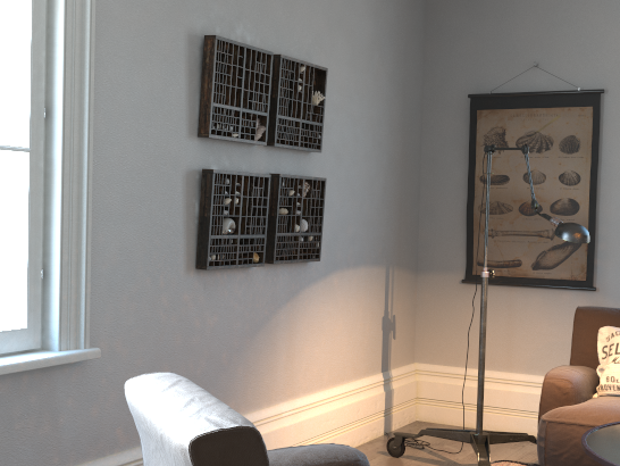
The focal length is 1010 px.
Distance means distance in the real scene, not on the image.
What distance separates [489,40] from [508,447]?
2.39m

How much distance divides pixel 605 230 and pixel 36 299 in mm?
3551

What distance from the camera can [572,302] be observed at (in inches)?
231

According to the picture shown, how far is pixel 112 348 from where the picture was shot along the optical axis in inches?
145

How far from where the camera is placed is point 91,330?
3578mm

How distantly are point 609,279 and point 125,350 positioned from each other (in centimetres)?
313

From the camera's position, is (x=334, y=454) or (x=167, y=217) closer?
(x=334, y=454)

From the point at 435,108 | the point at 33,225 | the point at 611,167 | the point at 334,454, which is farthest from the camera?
the point at 435,108

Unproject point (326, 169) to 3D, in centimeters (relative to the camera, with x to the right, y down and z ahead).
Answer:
(8, -32, 517)

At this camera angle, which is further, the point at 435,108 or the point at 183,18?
the point at 435,108

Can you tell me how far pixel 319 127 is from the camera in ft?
16.3

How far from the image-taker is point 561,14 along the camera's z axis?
5.90m

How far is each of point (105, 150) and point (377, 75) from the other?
2423 mm

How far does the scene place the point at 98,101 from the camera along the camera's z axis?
3575mm

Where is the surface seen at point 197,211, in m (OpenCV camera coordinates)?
(-0.47, -0.09, 4.15)

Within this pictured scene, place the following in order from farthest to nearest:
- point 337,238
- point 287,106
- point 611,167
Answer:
point 611,167
point 337,238
point 287,106

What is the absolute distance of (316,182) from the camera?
491 centimetres

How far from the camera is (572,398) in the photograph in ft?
15.5

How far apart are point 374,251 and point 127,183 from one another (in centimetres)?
227

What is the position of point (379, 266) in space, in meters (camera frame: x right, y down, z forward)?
(0.40, 0.19, 5.81)

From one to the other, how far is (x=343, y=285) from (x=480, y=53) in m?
1.76

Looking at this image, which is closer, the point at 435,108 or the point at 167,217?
the point at 167,217

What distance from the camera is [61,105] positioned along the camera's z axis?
133 inches
